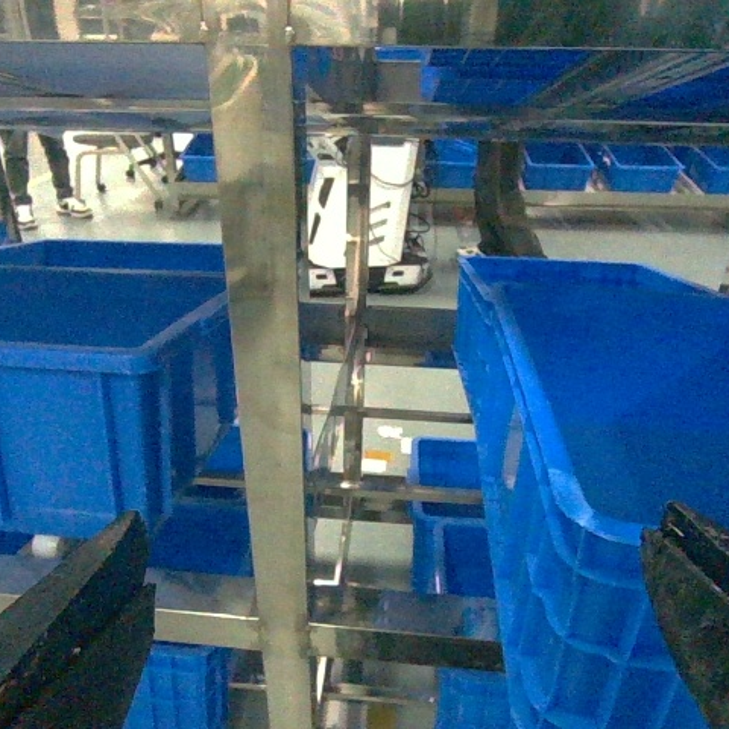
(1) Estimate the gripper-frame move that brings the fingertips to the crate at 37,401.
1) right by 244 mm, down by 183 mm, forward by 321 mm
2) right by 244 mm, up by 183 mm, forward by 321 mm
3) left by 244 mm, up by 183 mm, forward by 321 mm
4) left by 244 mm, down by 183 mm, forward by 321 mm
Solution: 4
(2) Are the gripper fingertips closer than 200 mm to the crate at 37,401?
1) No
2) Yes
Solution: 1
